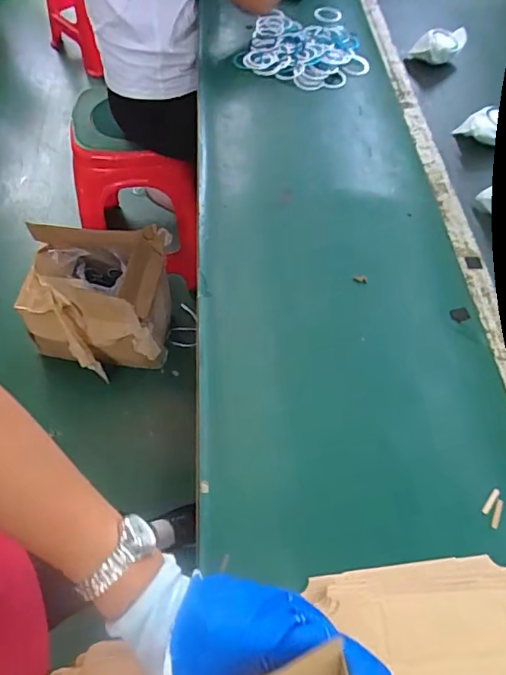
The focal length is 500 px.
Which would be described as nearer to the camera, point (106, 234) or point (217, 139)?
point (217, 139)

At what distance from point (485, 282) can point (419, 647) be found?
0.45 metres

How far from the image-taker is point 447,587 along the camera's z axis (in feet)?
1.44

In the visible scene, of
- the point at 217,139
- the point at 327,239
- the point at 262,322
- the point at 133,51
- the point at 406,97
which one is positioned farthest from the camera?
the point at 133,51

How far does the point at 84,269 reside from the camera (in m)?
1.38

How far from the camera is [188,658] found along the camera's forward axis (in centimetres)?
30.6

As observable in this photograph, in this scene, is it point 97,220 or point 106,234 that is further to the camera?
point 97,220

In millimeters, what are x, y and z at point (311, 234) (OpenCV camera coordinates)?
(81, -142, 686)

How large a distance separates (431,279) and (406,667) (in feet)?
1.46

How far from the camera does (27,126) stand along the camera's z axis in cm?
218.7

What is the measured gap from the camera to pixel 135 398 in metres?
1.40

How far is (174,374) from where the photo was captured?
1.42 meters

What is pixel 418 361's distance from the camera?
0.57 meters

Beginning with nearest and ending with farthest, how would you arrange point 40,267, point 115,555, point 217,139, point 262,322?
point 115,555 < point 262,322 < point 217,139 < point 40,267

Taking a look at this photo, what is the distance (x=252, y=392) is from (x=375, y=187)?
0.41 metres

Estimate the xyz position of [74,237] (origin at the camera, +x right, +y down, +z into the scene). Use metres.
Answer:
(-0.460, -0.257, 1.278)

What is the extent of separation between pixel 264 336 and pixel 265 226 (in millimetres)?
180

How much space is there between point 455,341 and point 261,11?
80.7 centimetres

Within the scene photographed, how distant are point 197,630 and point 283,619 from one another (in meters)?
0.06

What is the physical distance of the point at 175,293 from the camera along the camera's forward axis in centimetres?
147.4

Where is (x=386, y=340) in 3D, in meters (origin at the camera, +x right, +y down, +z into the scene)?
(0.159, 0.004, 0.591)

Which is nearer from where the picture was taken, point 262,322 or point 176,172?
point 262,322

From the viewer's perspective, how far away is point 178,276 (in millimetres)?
1466
